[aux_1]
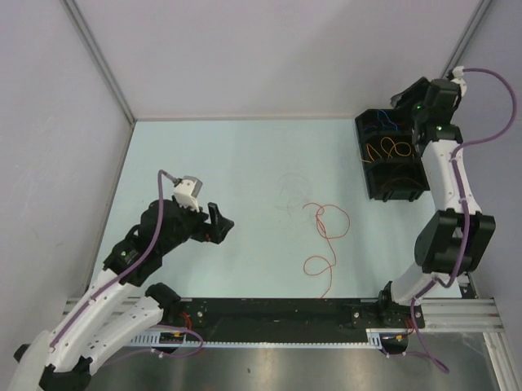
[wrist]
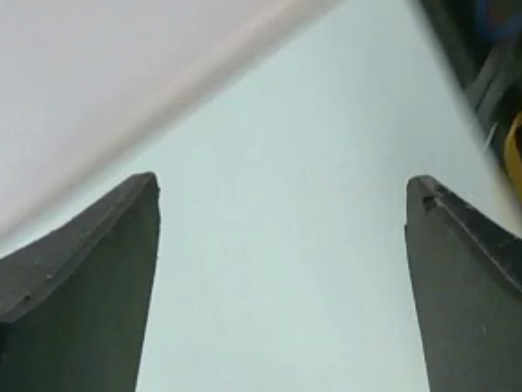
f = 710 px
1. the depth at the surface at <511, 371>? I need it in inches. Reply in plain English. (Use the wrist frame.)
About 3.2 inches.
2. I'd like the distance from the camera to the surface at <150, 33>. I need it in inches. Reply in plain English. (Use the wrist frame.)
Around 20.9 inches.
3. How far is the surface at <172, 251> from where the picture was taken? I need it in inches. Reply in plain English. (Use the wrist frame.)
The camera is 23.3 inches from the surface at <172, 251>.
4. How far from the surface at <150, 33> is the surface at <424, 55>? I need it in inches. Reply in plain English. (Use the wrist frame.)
I'd say 8.2 inches.
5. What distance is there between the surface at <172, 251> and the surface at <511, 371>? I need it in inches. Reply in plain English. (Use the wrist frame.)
About 20.4 inches.
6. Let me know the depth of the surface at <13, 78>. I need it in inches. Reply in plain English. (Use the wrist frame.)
That's 21.0 inches.
